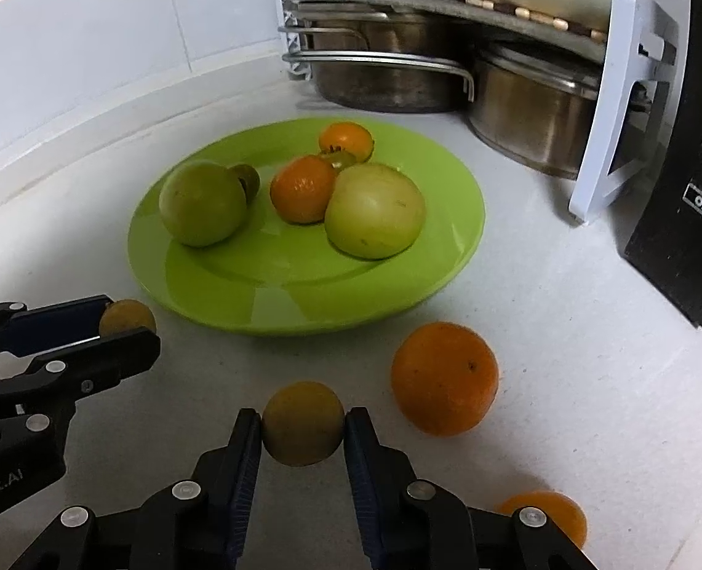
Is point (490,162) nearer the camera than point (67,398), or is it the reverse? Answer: Point (67,398).
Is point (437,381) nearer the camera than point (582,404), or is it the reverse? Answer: Point (437,381).
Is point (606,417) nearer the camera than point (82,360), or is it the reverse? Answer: Point (82,360).
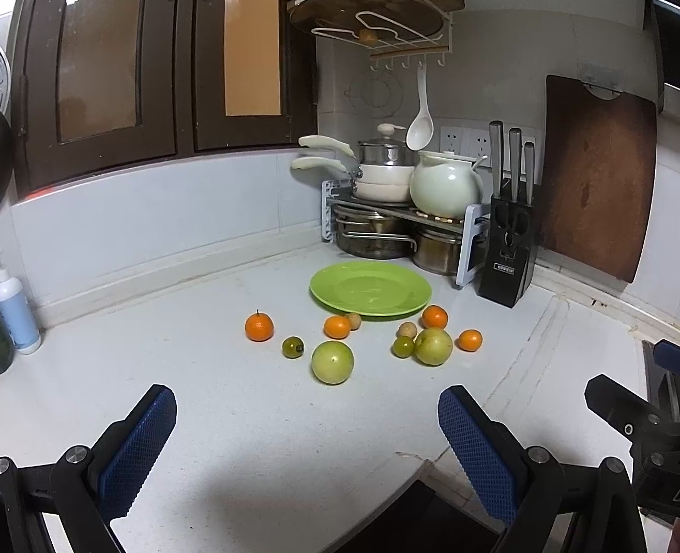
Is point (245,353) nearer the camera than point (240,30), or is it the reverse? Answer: Point (245,353).
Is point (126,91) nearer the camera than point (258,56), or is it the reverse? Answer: Point (126,91).
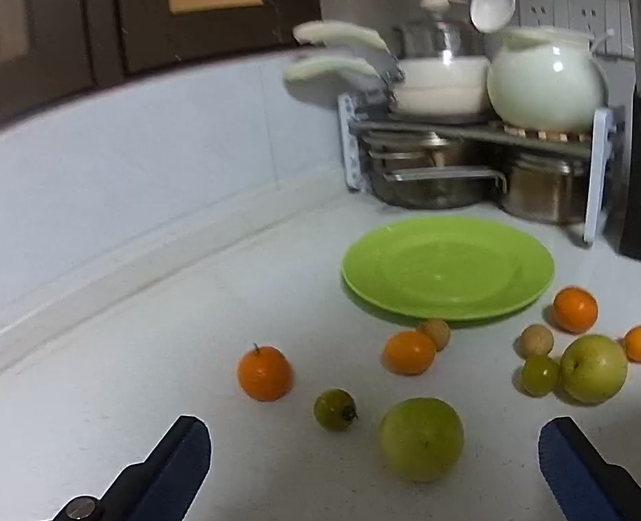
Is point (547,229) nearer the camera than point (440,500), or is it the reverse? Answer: Point (440,500).
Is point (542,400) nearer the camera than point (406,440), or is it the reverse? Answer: Point (406,440).
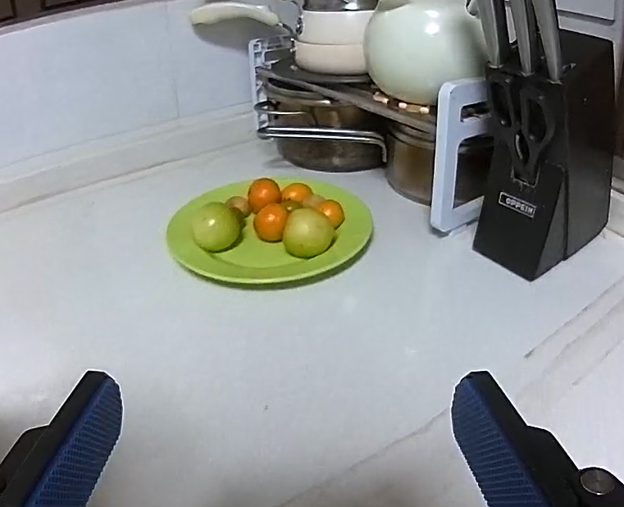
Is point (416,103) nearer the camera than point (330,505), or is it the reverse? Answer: Point (330,505).
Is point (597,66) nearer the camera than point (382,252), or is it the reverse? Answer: Point (597,66).
